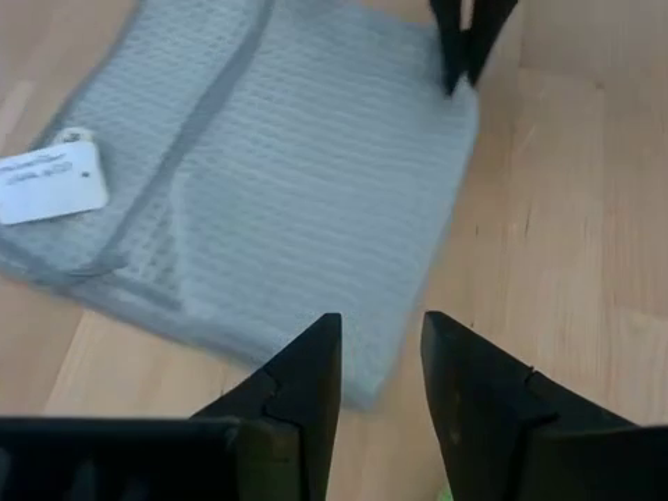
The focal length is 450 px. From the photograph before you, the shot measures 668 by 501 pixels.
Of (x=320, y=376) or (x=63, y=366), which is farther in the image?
(x=63, y=366)

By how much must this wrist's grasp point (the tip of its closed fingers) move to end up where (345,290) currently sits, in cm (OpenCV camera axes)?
(-0.7, -0.2, 9.9)

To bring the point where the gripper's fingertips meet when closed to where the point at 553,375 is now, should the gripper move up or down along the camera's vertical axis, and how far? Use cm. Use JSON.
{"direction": "down", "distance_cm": 3.4}

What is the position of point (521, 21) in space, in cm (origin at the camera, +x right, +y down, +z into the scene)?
(11.0, -13.4, 26.2)

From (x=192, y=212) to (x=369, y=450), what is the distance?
139 millimetres

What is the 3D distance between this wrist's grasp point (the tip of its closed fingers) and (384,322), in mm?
95

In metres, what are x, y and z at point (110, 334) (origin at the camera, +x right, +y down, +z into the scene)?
(-0.102, 0.038, 0.206)

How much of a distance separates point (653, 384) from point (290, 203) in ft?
0.598

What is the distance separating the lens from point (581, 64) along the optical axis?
249 mm

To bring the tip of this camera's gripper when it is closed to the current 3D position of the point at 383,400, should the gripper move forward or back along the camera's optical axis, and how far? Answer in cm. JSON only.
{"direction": "forward", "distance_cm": 8.2}

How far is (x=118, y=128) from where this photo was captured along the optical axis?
9.65 inches

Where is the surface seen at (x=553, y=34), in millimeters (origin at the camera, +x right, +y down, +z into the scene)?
(127, -126, 258)

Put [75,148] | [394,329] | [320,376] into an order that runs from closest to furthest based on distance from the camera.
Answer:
[320,376]
[394,329]
[75,148]

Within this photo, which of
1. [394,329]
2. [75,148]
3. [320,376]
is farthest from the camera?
[75,148]

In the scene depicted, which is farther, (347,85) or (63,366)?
(347,85)

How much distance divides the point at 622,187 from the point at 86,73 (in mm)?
297

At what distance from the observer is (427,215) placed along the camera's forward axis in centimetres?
22.0

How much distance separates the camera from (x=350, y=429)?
0.187m

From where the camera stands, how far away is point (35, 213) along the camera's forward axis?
0.228 m

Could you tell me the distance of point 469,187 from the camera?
0.738 feet

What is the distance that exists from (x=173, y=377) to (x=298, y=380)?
14.7cm

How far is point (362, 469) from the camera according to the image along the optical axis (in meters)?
0.182

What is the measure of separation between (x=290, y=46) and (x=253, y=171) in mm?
84

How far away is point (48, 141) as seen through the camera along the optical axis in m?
0.245

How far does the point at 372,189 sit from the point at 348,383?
9.4cm

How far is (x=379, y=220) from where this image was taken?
0.220 metres
